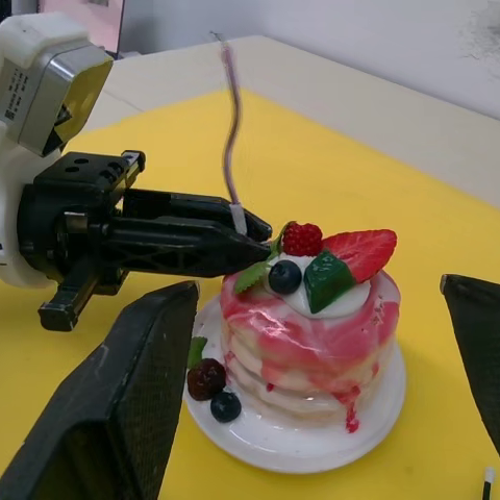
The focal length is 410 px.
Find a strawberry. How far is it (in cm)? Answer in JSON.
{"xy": [365, 250], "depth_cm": 18.3}
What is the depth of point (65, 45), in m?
0.15
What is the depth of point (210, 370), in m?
0.20
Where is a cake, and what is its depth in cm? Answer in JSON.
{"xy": [311, 313], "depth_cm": 16.8}
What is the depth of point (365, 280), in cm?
17.8
